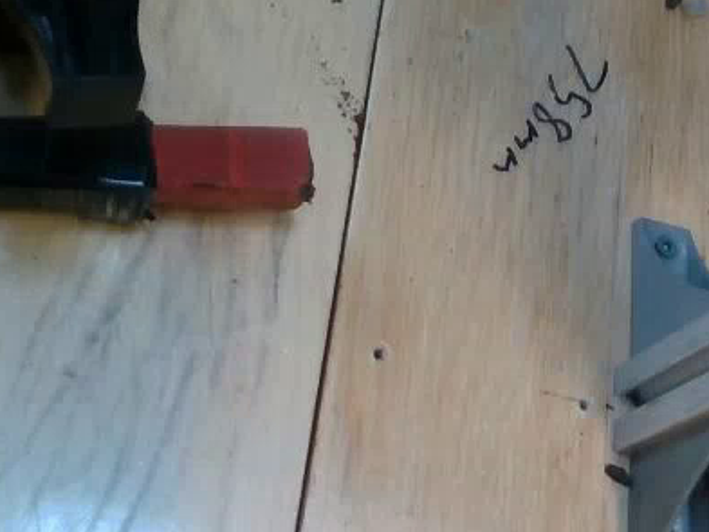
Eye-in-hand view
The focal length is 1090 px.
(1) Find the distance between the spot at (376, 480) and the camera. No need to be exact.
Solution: 319 mm
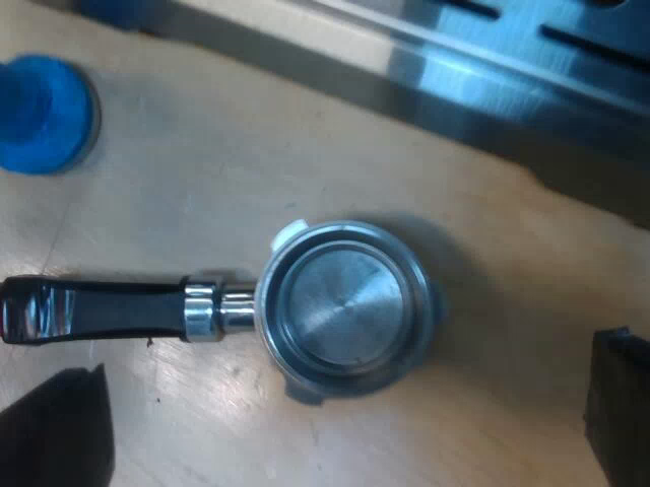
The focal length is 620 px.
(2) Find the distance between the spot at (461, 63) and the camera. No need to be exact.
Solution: 189 mm
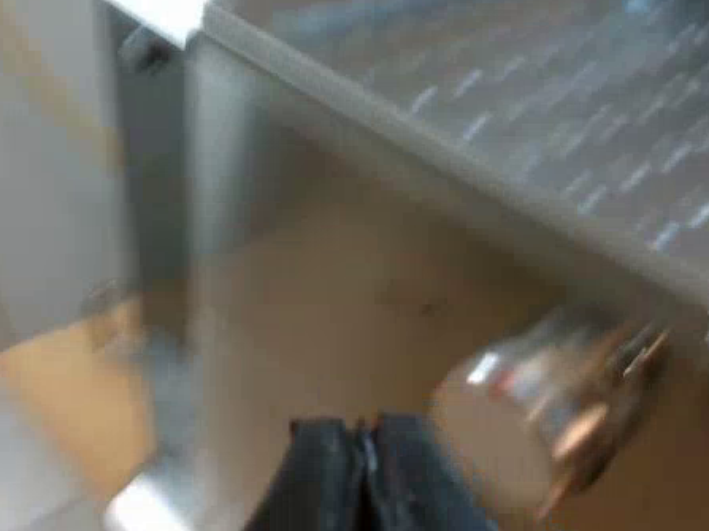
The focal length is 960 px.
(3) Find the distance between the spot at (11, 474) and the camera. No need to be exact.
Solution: 469 mm
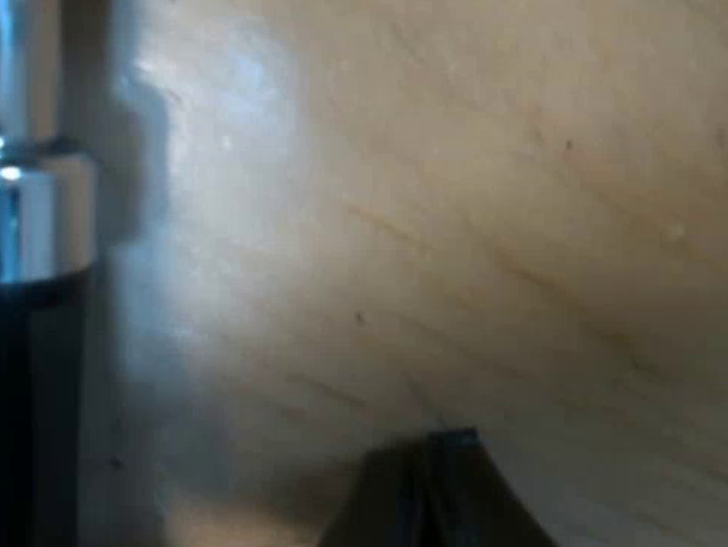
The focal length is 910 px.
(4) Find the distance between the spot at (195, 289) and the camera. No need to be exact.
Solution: 109 mm
